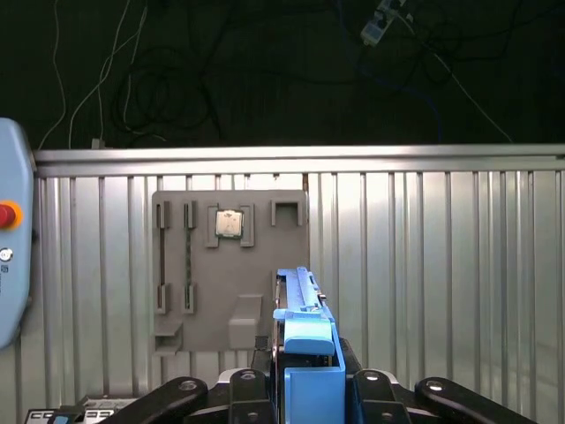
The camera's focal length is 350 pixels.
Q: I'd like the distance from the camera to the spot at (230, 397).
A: around 9.6 centimeters
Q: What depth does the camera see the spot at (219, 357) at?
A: around 47.7 centimeters
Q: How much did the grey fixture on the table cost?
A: The photo can't tell.
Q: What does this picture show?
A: A blue and black gripper reaches over a ribbed metal table holding a grey fixture with a small square silvery part in it, with cables on the dark floor beyond.
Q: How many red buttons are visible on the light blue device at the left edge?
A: One
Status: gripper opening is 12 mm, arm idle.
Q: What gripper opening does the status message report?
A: The reported gripper opening is 12 mm.
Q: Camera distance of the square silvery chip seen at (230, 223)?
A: around 45.9 centimeters
